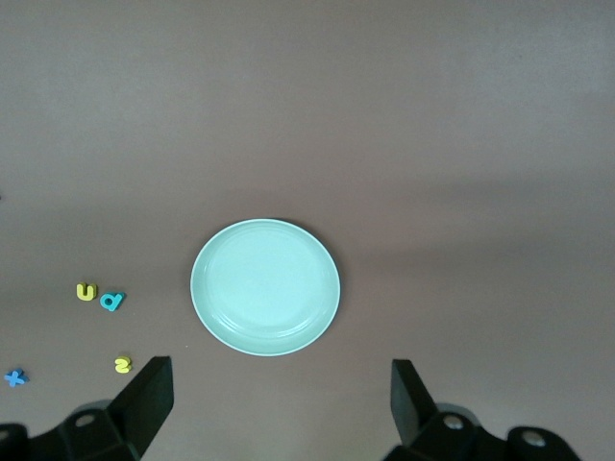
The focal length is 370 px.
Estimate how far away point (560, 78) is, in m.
0.436
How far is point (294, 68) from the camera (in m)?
0.439
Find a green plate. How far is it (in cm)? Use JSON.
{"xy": [264, 287], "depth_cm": 51.5}
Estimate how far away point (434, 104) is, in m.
0.447
